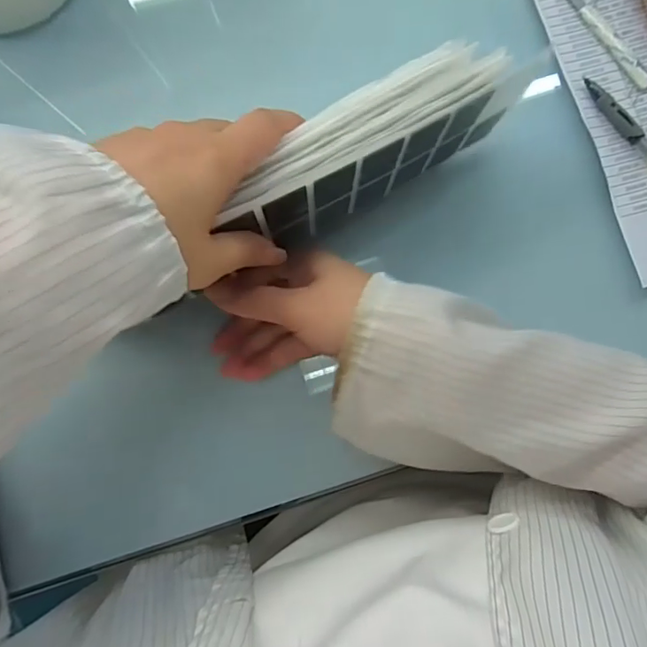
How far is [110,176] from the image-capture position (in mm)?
198

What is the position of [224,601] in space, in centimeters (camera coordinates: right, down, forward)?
(-4.6, 13.6, 26.2)

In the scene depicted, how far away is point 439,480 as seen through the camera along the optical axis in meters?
0.379

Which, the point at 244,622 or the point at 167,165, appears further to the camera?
the point at 244,622

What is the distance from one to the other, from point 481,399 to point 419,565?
0.093 m

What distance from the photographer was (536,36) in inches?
14.48

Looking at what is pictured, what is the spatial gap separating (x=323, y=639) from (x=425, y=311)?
0.506ft

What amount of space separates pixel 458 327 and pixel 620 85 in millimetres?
248

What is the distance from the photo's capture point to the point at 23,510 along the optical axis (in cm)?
36.6

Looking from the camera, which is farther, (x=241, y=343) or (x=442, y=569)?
(x=241, y=343)

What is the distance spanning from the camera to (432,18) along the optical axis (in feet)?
1.422

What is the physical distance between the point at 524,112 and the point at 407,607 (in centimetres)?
33.0

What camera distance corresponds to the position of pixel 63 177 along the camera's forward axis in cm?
18.7

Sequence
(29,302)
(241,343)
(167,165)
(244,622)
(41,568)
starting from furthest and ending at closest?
(41,568)
(241,343)
(244,622)
(167,165)
(29,302)

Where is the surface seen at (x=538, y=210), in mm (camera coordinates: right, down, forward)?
(163, -85, 363)

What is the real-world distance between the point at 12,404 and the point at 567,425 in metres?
0.241

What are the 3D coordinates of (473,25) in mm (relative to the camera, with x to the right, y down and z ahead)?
(127, -250, 407)

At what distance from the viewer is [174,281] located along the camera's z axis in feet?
0.699

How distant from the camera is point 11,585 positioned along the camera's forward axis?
354 millimetres

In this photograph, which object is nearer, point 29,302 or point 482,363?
point 29,302

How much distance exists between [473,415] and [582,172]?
20.9 cm

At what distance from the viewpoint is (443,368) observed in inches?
9.90

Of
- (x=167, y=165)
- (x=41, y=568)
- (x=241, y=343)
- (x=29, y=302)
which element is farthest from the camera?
(x=41, y=568)
